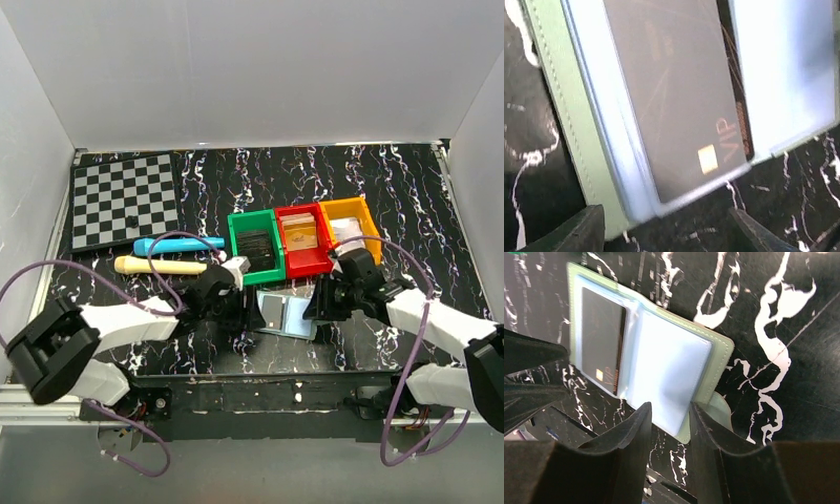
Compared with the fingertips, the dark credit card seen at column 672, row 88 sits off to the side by 0.3 centimeters to the right.
